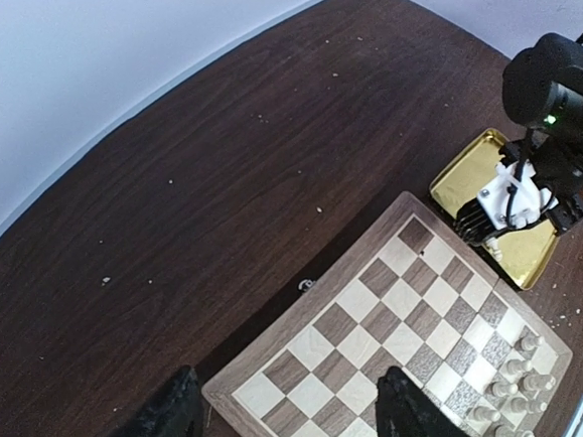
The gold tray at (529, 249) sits 0.395m from the gripper's fingertips.
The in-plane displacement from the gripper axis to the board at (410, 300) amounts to 0.115m to the right and 0.116m down.
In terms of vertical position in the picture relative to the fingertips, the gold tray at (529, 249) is further up.
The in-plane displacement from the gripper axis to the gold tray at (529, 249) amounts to 0.299m to the right and 0.102m down.
